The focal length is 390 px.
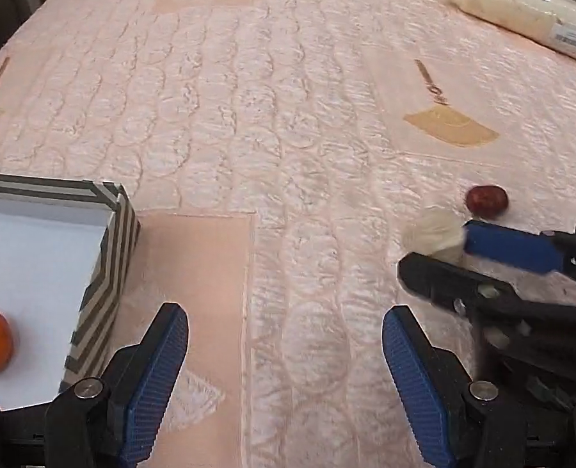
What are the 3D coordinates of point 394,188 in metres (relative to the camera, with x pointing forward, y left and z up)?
(0.228, -0.064, 0.027)

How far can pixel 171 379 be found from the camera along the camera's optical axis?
10.3 cm

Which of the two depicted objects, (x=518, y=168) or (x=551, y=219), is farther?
(x=518, y=168)

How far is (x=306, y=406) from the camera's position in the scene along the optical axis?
0.160 metres

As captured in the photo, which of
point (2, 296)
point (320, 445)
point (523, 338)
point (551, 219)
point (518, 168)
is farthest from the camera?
point (518, 168)

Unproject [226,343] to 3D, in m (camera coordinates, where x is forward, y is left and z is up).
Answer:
(0.173, 0.028, -0.050)

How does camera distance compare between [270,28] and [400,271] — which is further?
[270,28]

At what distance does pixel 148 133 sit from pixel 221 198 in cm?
7.5

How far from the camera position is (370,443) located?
0.497 feet

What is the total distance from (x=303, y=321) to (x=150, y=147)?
0.143 meters

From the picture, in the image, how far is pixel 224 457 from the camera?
14.5cm

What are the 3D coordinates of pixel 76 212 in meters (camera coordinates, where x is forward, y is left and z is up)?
(0.189, 0.113, 0.011)

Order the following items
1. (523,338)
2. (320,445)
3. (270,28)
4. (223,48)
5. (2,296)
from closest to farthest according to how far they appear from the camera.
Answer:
(523,338), (320,445), (2,296), (223,48), (270,28)

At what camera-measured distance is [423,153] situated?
246 mm

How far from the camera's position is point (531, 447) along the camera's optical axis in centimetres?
6.2

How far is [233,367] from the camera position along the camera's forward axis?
0.167 m

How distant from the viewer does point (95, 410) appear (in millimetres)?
70

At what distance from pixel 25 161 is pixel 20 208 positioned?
0.054 metres

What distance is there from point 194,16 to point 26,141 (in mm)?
197

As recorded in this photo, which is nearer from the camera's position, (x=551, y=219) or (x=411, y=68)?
(x=551, y=219)

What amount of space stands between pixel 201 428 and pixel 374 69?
281 millimetres

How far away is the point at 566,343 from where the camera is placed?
0.099 metres
